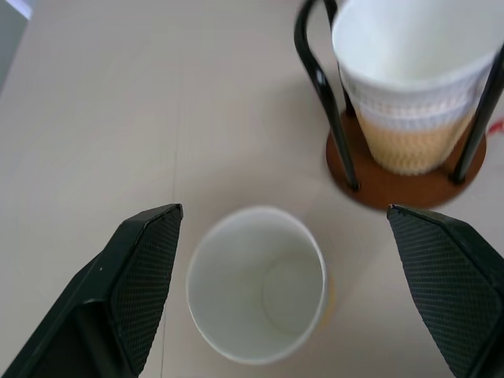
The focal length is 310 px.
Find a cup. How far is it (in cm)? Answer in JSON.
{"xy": [256, 284], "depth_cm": 21.9}
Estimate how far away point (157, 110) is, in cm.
34.7
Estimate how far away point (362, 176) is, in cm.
22.7
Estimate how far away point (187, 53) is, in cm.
35.9
